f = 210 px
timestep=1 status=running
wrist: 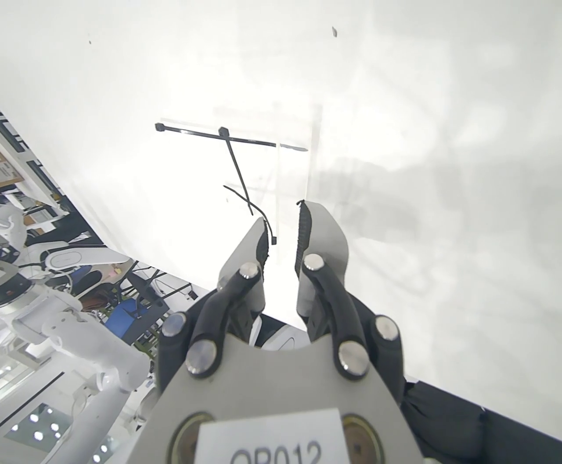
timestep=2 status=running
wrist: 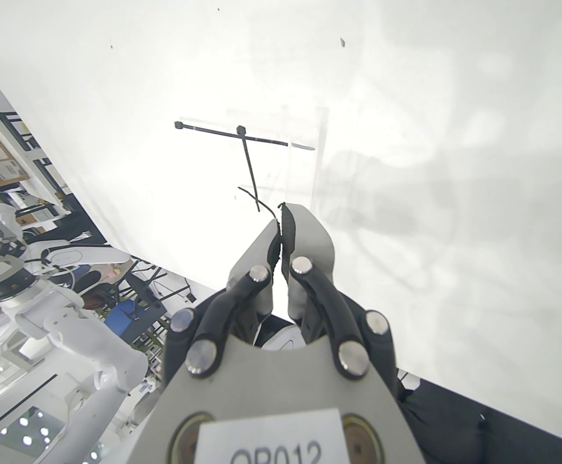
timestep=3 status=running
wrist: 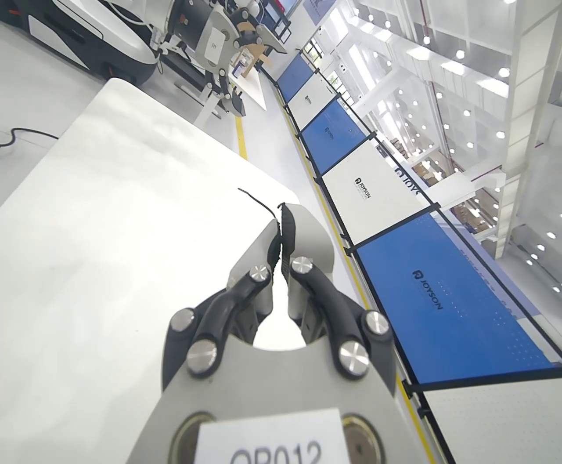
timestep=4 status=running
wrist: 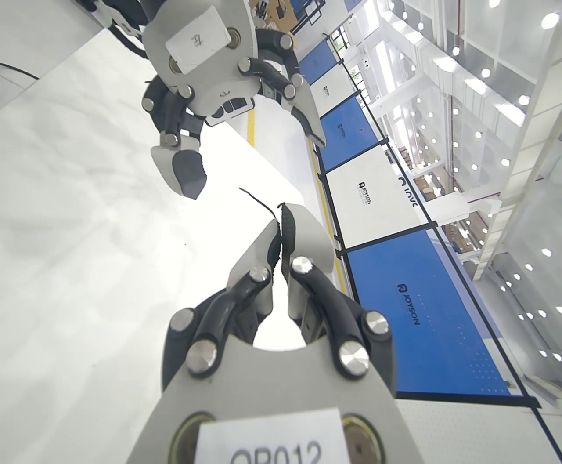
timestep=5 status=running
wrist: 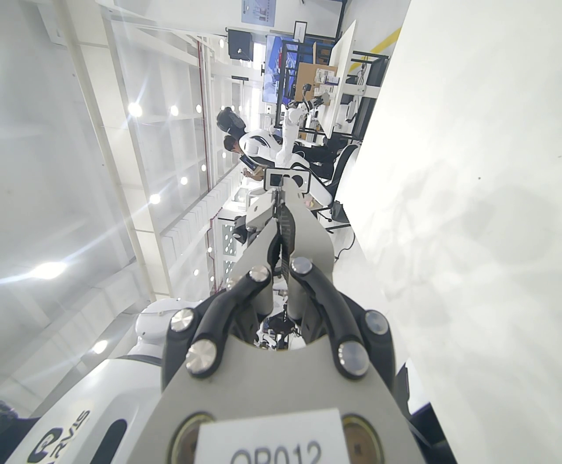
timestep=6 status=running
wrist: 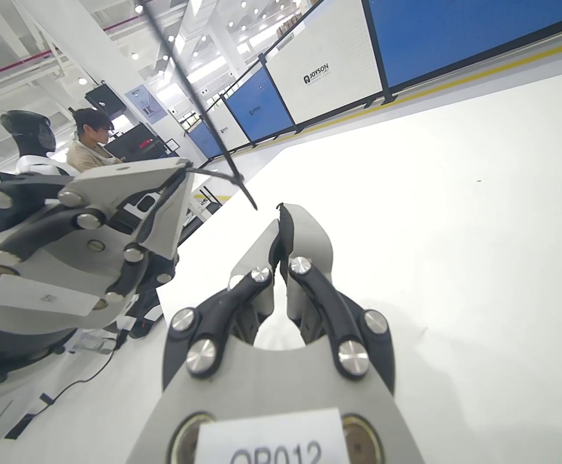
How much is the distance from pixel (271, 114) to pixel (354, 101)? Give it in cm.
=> roughly 143.9 cm
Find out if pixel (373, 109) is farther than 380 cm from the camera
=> nope
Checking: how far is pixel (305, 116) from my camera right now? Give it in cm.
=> I'd say 295.8 cm.
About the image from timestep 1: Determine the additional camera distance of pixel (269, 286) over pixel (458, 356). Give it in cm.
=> 9.8 cm behind.
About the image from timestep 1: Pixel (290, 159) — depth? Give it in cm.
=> Somewhere near 14.6 cm.
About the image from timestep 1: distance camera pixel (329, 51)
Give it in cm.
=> Somewhere near 10.1 cm.
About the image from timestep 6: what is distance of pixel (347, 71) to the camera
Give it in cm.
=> Maybe 221.4 cm.
